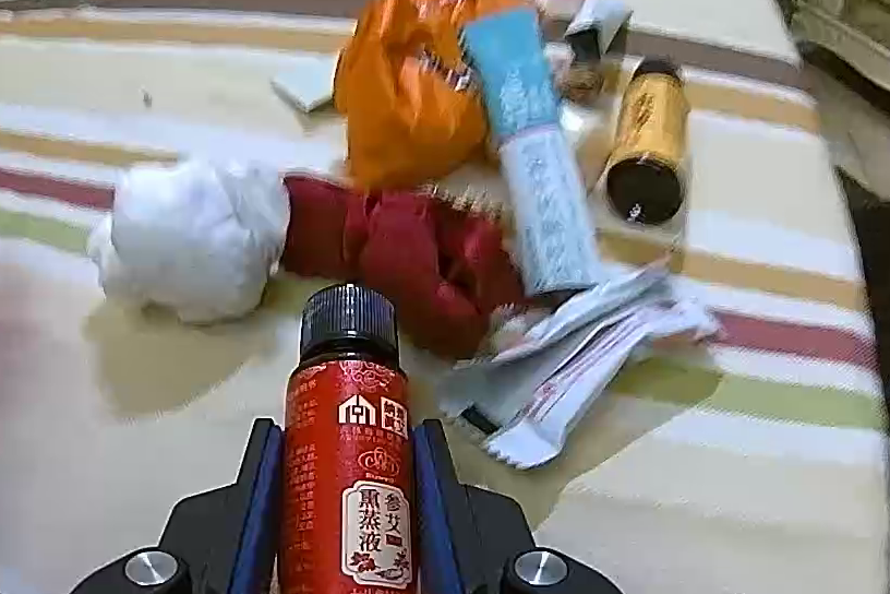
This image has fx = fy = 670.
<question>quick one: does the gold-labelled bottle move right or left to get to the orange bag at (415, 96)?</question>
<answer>left</answer>
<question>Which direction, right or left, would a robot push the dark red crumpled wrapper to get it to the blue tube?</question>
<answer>right</answer>
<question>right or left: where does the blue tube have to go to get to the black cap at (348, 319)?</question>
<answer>left</answer>
